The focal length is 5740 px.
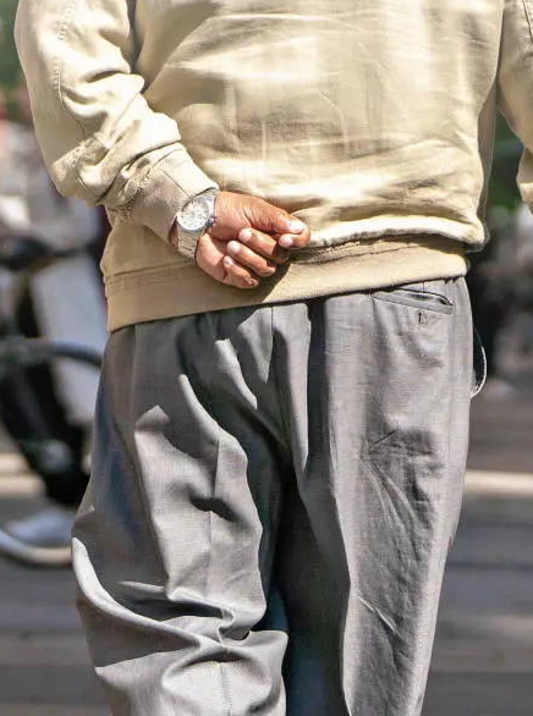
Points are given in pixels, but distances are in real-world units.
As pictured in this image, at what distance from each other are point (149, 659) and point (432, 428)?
1.64ft

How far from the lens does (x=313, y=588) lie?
23.8ft

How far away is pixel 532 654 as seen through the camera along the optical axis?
15766mm

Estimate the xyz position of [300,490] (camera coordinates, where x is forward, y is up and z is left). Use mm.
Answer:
(7182, -166, -42)

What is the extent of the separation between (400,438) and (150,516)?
0.35m

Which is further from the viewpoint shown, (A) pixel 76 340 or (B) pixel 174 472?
(A) pixel 76 340

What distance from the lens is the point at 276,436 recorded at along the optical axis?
7.19 m

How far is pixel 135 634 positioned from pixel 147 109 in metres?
0.65

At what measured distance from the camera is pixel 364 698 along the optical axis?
7.23 metres

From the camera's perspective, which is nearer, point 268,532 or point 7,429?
point 268,532

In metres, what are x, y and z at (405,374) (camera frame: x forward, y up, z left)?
(7.21, -0.02, -0.17)

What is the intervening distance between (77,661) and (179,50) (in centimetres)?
786

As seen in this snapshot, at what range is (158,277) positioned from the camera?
7242 millimetres

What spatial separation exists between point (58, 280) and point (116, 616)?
12.7m

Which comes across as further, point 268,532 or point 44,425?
point 44,425

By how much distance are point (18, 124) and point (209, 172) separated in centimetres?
4935

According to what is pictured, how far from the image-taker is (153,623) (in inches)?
276

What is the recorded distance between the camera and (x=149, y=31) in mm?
7223

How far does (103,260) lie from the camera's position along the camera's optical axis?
24.4 ft

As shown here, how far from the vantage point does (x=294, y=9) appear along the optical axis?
7.14 metres

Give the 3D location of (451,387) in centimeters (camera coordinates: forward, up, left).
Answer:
(733, -4, -24)
